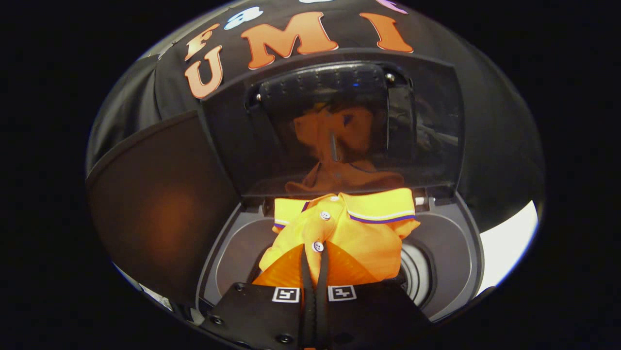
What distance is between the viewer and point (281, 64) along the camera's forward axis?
0.455 m

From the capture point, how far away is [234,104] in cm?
57.5

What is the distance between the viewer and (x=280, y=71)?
1.558 feet

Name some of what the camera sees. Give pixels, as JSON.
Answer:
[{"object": "dark grey top-loading washing machine", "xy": [449, 248]}, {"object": "orange polo shirt", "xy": [361, 238]}]

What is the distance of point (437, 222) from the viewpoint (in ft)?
0.562

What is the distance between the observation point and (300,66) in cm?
45.7

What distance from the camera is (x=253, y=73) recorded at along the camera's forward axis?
18.93 inches

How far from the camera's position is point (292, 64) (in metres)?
0.456
